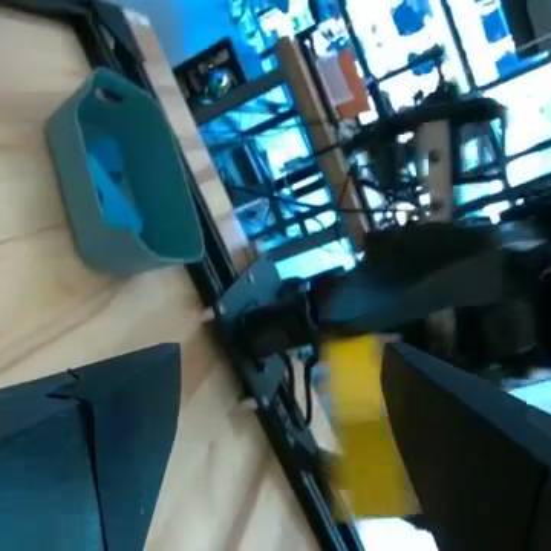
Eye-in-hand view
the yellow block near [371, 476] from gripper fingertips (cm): 2.9
